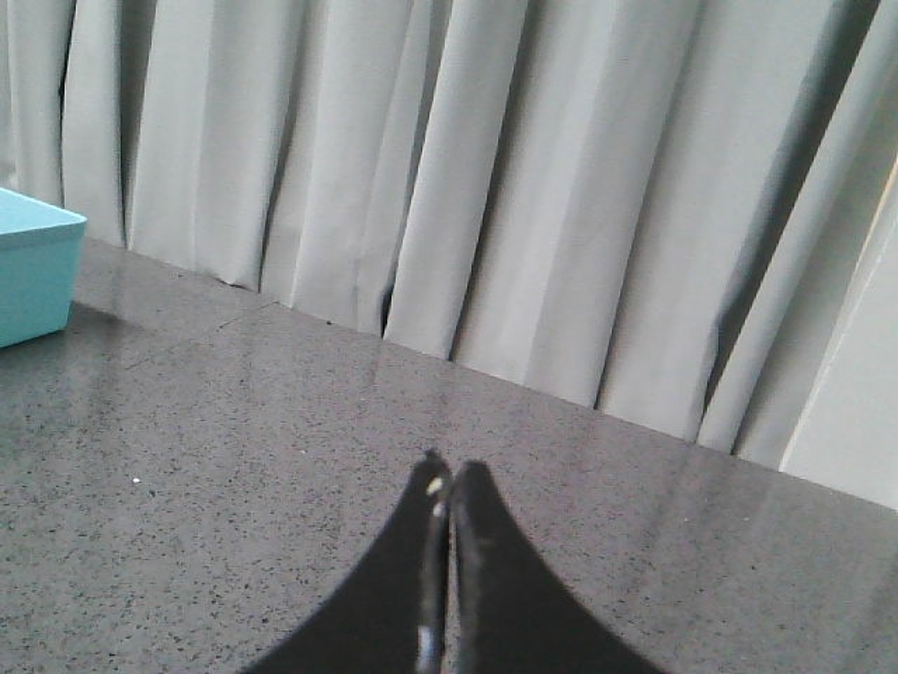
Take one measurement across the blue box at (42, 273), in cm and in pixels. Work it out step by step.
Physical span ~ 11.4 cm
Opposite edges: (42, 202), (42, 333)
Span in pixels = 333 - 202 = 131 px
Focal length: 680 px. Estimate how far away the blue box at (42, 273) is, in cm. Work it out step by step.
Depth = focal length * physical span / span in pixels = 680 * 11.4 / 131 = 59.2 cm
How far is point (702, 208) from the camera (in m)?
0.654
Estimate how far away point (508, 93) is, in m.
0.688
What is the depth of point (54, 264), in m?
0.573
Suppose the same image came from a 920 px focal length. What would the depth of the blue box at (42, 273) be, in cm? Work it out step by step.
Depth = focal length * physical span / span in pixels = 920 * 11.4 / 131 = 80.1 cm
